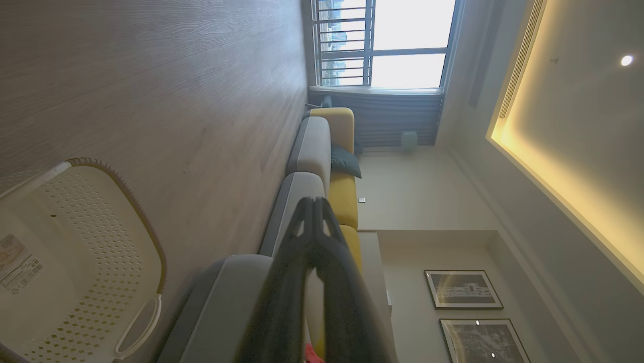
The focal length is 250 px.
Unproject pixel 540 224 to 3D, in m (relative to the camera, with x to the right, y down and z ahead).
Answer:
(2.170, 0.498, 2.332)

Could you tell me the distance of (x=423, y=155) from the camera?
370.8 cm

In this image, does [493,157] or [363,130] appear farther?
[363,130]

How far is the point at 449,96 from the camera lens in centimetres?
379.7

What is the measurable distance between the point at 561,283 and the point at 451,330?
1.085 meters

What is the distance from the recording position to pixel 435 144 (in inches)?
155.73

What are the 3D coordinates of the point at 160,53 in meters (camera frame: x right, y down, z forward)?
(-0.448, -0.339, 0.682)

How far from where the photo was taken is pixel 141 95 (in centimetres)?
61.6

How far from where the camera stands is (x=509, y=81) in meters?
2.979

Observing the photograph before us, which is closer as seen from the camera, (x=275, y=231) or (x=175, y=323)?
(x=175, y=323)

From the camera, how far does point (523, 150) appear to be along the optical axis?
2923mm

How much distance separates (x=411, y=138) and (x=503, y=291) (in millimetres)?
2211

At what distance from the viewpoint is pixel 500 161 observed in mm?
2978

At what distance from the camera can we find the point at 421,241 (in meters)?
2.567

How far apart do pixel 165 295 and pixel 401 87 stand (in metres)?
4.116

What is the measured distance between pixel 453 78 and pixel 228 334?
428.2 centimetres

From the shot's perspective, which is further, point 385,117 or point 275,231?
point 385,117

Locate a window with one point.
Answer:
(397,41)
